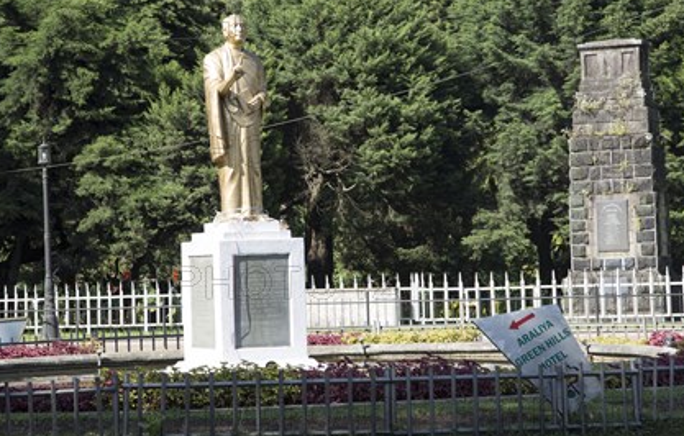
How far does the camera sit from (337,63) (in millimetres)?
48024

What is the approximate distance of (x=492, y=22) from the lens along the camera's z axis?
51.4 m

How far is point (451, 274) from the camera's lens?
167 feet

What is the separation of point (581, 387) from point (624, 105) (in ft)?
67.6

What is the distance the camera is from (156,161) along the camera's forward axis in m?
45.2

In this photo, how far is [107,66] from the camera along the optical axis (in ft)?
151

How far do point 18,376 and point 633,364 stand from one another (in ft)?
36.2

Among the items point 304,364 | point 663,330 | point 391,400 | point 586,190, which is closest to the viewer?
point 391,400

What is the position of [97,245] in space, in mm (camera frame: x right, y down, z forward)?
(-7179, 795, 45091)

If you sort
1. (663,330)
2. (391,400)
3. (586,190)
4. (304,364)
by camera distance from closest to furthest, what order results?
(391,400), (304,364), (663,330), (586,190)

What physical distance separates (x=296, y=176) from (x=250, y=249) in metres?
29.3

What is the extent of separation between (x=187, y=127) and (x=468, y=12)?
1243cm

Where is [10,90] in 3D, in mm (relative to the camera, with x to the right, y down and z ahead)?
(-9664, -3707, 44660)

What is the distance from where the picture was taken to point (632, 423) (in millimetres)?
15120

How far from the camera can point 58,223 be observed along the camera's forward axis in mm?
46257

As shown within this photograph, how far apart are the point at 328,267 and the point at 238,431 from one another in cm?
3617

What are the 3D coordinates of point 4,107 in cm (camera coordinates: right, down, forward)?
(-981, -322, 4448)

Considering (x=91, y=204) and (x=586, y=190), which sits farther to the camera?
(x=91, y=204)

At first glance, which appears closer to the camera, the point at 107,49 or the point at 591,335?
the point at 591,335

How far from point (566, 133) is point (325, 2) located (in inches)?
339

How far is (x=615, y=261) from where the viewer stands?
114ft

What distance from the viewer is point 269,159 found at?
46.1 metres

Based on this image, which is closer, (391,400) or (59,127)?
(391,400)
